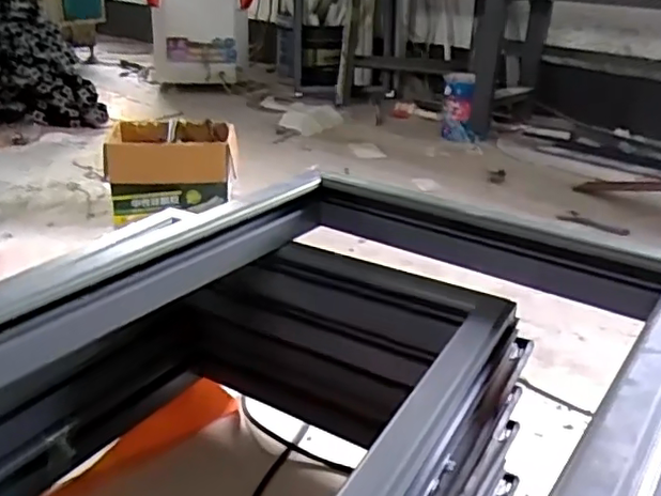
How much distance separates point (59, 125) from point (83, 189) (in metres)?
0.708

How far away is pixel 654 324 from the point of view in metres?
0.555

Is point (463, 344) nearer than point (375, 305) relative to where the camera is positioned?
Yes

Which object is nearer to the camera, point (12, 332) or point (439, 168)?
point (12, 332)

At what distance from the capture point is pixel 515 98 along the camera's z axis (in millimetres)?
2790

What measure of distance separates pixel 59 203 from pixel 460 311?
1489 millimetres

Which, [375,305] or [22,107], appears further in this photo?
[22,107]

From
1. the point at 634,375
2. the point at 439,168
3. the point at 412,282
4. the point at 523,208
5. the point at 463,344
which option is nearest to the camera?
the point at 634,375

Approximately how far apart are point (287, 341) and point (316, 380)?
70 millimetres

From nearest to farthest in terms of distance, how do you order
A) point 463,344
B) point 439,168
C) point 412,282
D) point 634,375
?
point 634,375
point 463,344
point 412,282
point 439,168

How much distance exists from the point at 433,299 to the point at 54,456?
535 millimetres

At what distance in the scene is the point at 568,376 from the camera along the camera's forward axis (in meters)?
1.271

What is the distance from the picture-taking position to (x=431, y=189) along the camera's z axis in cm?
229.9

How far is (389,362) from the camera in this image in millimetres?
875

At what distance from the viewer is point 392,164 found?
8.063 ft

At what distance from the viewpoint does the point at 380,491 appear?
1.617ft

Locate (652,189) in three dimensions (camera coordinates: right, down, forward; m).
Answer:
(1.065, -0.193, 2.163)

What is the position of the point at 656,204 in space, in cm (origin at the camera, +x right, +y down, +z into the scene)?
(105.4, -14.0, 211.9)

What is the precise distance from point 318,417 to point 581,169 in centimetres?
189.7

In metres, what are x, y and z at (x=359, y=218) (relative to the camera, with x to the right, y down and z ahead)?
(0.040, -0.040, 0.900)

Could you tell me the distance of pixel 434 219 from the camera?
33.04 inches

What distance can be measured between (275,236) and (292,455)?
0.359 m

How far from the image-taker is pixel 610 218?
2.095 m
